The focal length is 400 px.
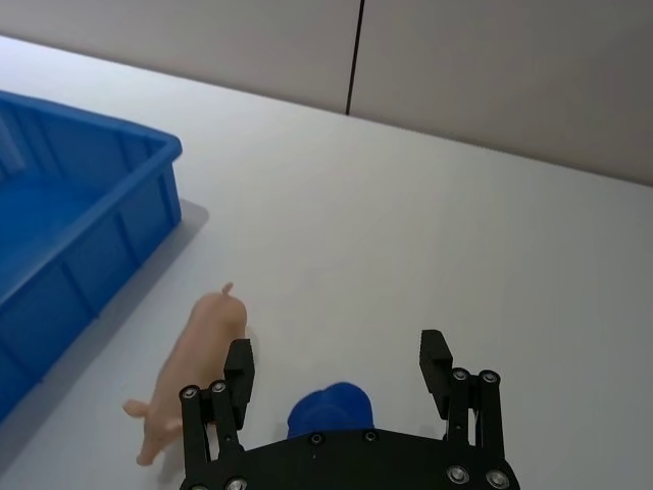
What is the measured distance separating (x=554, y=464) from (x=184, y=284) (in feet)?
0.838

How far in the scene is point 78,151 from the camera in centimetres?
32.0

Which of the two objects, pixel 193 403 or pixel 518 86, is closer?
pixel 193 403

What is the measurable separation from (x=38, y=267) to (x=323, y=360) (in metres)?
0.165

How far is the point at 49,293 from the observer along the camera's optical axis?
0.213m

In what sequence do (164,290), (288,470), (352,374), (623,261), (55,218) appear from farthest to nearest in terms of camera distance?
(623,261) > (55,218) > (164,290) > (352,374) > (288,470)

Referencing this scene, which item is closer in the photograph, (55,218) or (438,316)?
(438,316)

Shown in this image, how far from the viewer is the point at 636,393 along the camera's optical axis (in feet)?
0.837

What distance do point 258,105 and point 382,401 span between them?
14.65 inches

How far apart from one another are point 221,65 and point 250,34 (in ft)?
0.196

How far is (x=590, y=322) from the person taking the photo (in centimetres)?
29.3

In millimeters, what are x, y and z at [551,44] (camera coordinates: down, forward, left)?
(-192, 380, -217)

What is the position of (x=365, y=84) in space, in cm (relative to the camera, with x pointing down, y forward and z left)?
(-18.6, 46.2, -4.8)

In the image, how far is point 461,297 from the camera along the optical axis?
0.301 meters

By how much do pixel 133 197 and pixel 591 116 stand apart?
1.444ft

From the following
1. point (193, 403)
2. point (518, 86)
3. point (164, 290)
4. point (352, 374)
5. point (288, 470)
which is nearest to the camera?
point (288, 470)

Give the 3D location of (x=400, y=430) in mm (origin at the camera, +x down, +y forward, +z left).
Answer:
(106, 228, -43)

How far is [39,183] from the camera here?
13.58 inches

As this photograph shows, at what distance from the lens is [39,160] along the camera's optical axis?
0.342 m

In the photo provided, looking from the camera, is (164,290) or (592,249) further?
(592,249)

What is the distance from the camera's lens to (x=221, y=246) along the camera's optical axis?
0.317 meters

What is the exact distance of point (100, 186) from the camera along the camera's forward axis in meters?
0.340

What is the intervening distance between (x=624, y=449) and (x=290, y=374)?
0.199m
